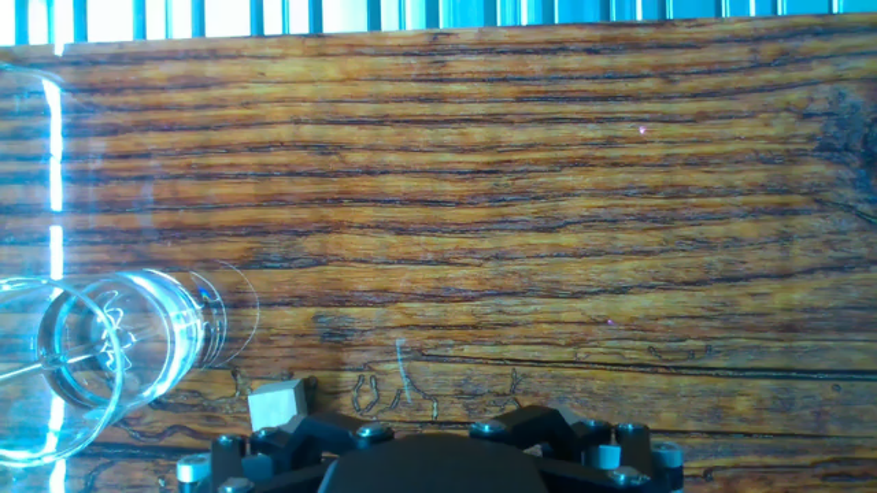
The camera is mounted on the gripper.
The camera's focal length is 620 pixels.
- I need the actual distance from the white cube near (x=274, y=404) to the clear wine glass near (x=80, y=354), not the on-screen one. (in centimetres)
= 12.9
